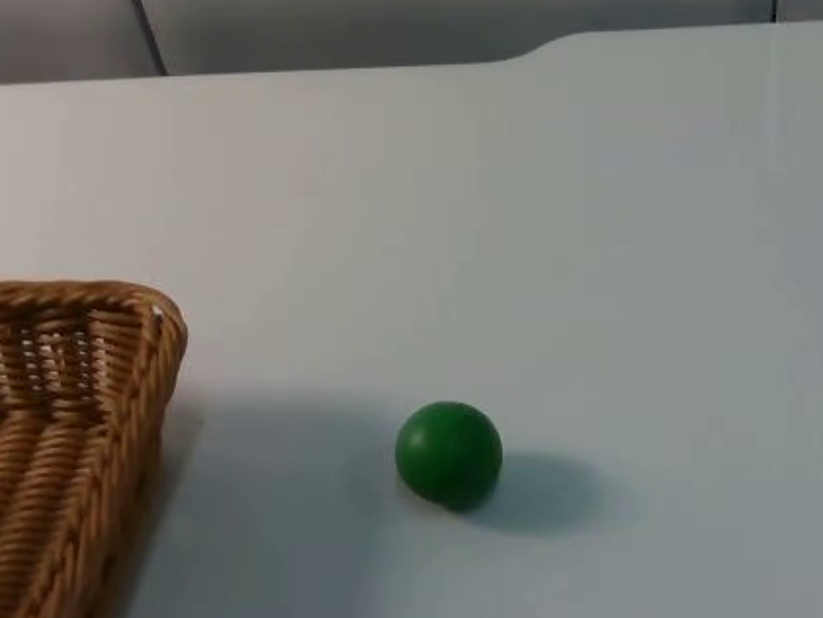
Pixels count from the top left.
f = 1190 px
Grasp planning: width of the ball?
4.3 cm

